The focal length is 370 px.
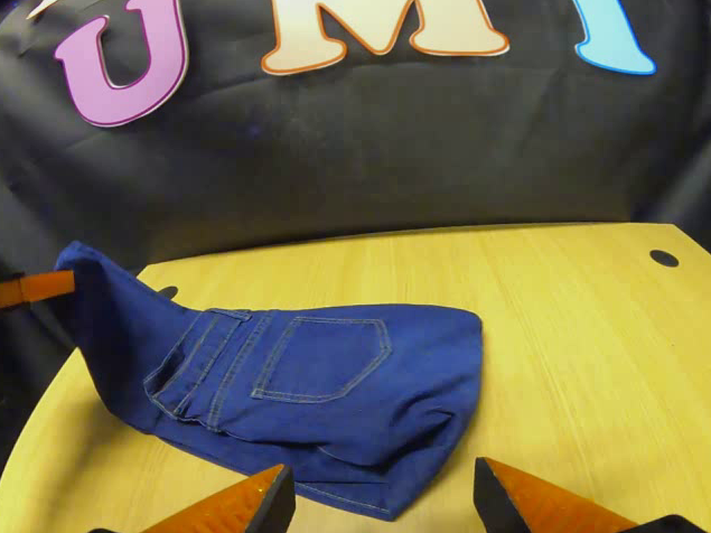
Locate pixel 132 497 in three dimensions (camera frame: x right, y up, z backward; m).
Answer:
(-0.244, -0.255, -0.242)

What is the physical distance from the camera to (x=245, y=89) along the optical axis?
501mm

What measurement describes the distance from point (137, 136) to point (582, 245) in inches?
32.67

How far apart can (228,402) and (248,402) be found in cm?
2.3

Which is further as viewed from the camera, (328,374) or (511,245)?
(511,245)

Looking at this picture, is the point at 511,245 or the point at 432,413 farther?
the point at 511,245

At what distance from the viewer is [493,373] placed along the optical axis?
1.089ft

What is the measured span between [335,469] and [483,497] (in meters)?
0.176

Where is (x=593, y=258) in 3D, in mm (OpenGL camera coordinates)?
(380, 30, -485)

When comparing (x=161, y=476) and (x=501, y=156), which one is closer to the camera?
(x=161, y=476)

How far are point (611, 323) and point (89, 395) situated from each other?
2.416 feet

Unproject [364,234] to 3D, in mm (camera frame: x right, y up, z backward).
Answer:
(16, 69, -675)

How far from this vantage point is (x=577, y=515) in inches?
2.66

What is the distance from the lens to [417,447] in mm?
246

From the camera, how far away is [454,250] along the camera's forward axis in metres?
0.569

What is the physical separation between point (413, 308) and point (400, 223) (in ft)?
0.971

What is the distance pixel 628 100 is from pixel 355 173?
20.77 inches

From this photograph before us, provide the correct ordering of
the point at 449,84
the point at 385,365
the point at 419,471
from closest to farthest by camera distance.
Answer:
the point at 419,471 → the point at 385,365 → the point at 449,84

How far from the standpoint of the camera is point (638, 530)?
4.5cm

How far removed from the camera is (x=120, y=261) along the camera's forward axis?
0.730 metres

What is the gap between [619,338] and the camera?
32.9cm

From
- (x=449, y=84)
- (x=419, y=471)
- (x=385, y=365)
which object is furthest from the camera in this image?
(x=449, y=84)

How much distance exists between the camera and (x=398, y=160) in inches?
22.54
